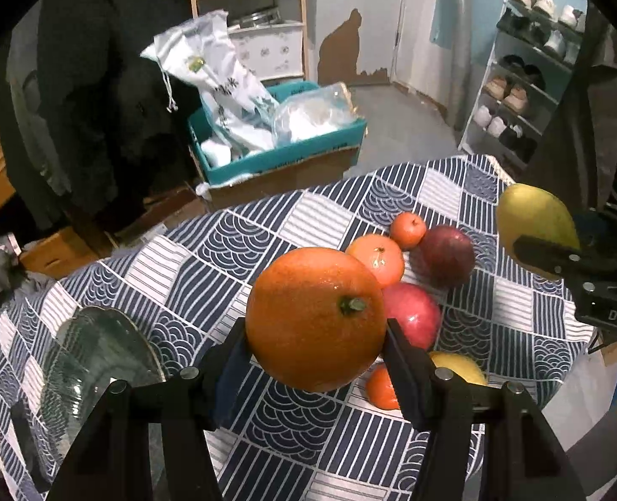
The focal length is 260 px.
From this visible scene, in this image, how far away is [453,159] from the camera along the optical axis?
15.79 inches

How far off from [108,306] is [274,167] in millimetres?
374

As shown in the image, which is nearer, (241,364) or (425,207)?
(241,364)

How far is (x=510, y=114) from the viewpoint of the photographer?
0.750 m

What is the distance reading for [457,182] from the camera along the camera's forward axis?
0.381 meters

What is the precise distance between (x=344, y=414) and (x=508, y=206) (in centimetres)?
22.7

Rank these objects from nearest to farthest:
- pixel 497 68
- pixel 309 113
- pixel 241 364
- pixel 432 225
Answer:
pixel 241 364 → pixel 432 225 → pixel 309 113 → pixel 497 68

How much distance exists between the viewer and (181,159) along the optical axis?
2.018 ft

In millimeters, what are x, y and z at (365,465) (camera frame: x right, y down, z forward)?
(51, 198, 174)

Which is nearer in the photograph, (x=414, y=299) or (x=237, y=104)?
(x=414, y=299)

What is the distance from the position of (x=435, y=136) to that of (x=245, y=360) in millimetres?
1458

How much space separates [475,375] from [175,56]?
0.600 metres

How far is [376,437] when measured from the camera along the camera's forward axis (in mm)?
193

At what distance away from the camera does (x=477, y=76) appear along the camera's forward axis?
949 millimetres

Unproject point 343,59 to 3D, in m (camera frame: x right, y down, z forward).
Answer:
(0.218, -1.241, 1.344)

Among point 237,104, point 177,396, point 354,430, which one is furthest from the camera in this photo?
point 237,104

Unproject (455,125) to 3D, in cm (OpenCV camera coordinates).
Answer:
(86.3, -74.4, 122.8)

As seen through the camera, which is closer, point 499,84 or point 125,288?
point 125,288

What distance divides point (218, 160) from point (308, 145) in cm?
18.6

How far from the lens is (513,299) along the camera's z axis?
0.275 metres

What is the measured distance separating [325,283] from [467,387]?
6.2cm

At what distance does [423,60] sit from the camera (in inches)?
49.47

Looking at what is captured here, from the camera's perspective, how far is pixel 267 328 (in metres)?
0.089
